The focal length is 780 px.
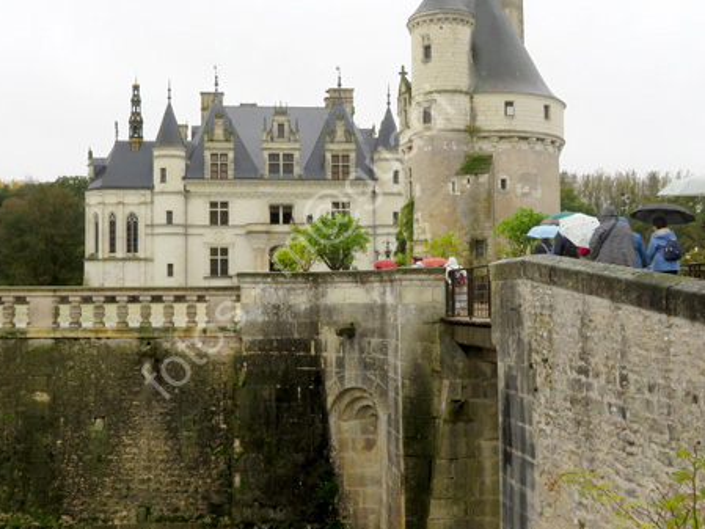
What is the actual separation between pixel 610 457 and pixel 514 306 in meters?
2.36

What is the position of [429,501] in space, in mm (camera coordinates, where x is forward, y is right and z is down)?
(11517, 1119, 3484)

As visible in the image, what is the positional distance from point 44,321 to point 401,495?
6889mm

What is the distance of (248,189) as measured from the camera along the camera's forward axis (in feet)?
130

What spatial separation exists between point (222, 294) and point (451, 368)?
4.46m

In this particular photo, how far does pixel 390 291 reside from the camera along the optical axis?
40.0ft

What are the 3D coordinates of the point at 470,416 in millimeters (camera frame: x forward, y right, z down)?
(11687, 1738, 2264)

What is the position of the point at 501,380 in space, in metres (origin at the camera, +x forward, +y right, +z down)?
(9.27, 1.74, 1.37)

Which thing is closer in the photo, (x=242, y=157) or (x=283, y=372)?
(x=283, y=372)

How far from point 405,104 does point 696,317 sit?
24616 mm

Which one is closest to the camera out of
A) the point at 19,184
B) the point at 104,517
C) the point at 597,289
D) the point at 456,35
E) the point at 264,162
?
the point at 597,289

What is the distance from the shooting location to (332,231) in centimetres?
1674

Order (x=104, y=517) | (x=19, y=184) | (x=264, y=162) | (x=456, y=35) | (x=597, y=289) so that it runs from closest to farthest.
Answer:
1. (x=597, y=289)
2. (x=104, y=517)
3. (x=456, y=35)
4. (x=264, y=162)
5. (x=19, y=184)

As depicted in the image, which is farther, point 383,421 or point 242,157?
point 242,157

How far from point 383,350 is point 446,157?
15.4 meters

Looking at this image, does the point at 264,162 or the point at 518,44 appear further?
the point at 264,162

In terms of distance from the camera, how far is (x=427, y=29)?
26656 mm

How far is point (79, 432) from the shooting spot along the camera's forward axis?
515 inches

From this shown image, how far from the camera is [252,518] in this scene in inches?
513

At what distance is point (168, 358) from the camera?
13422 mm

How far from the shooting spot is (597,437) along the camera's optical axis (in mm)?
6987

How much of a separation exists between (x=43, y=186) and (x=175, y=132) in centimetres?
1906

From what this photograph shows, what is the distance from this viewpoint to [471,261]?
89.3ft
